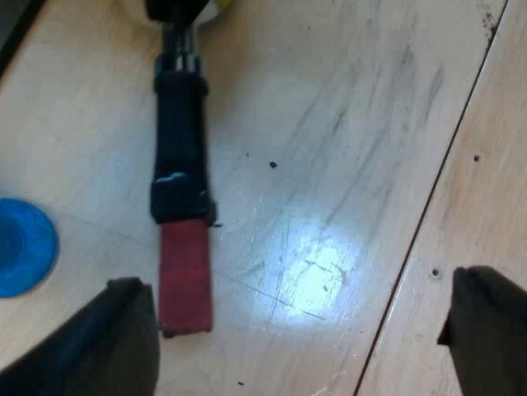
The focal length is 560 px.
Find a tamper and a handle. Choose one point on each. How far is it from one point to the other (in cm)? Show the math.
Tamper: pixel (15, 247), depth ≈ 27.0 cm
Handle: pixel (181, 152), depth ≈ 25.0 cm
Gap across the image ≈ 9.4 cm
Depth gap = 27.0 − 25.0 = 2.0 cm
Distance = √(gap across the image² + depth gap²) = √(9.4² + 2.0²) = 9.6 cm
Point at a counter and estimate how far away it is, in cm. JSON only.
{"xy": [357, 92], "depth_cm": 32.5}
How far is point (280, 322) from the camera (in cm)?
29.1
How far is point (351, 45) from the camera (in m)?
0.332
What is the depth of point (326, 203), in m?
0.308
